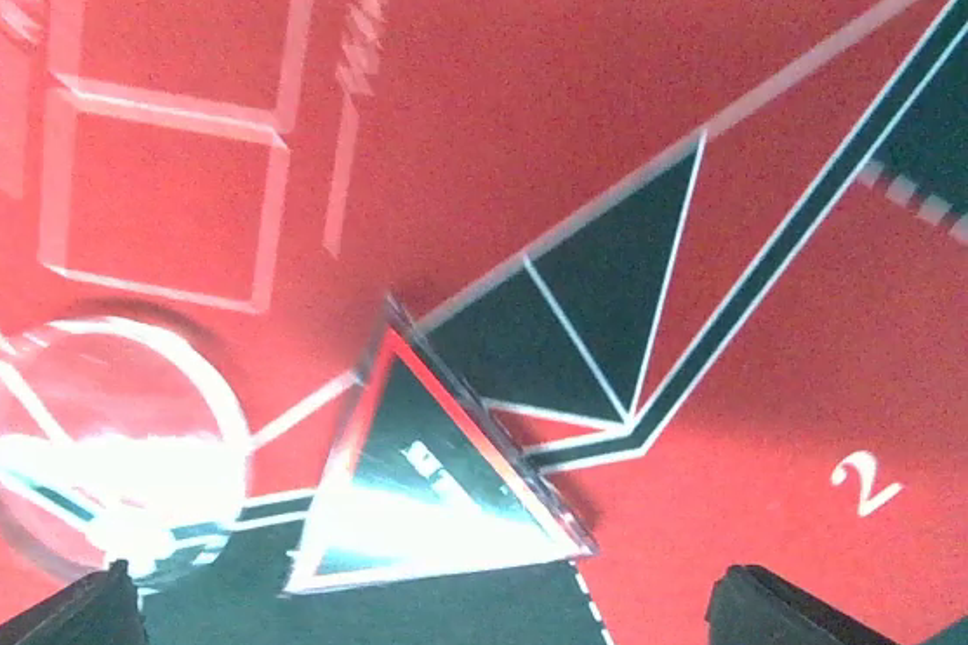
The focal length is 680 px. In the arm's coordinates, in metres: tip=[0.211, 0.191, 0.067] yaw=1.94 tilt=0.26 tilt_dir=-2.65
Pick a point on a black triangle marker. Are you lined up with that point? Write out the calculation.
Black triangle marker: pixel (430, 494)
Where the gripper would land: (430, 488)
Gap right in the image ≈ 0.001 m
Gap up in the image ≈ -0.001 m
Image right, in the arm's axes = (cos(yaw), sin(yaw)) = (cos(1.94), sin(1.94)) = (-0.361, 0.933)
Image up, in the arm's axes = (-sin(yaw), cos(yaw)) = (-0.933, -0.361)
Move = gap right × image right + gap up × image up = 0.001 × (-0.361, 0.933) + (-0.001) × (-0.933, -0.361) = (0.001, 0.001) m
Target = tip + move = (0.211, 0.191) + (0.001, 0.001) = (0.212, 0.192) m
Distance to move = √(0.001² + 0.001²) = 0.001 m
Lined up (within 0.02 m)? 0.001 < 0.02, so yes
